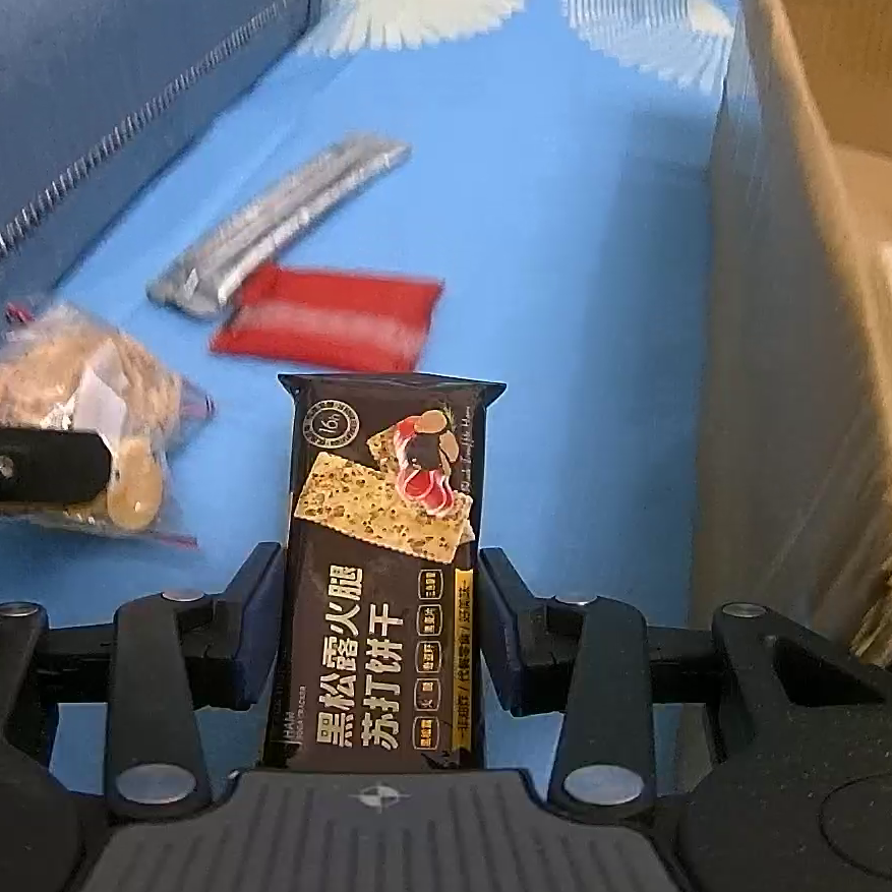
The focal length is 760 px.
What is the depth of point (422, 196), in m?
0.367
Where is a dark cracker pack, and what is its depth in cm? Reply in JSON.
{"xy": [379, 633], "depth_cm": 13.2}
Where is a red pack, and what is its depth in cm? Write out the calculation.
Location: (329, 320)
Edge pixels: (235, 310), (428, 328)
Size in the image = √((428 − 235)² + (328 − 310)²) = 194 px
True size ≈ 7.8 cm
Distance = focal length × true size / size in the image = 760 × 7.8 / 194 = 30.6 cm
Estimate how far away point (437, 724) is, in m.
0.122
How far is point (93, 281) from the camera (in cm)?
34.3
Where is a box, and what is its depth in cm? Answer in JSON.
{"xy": [866, 81], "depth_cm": 30.5}
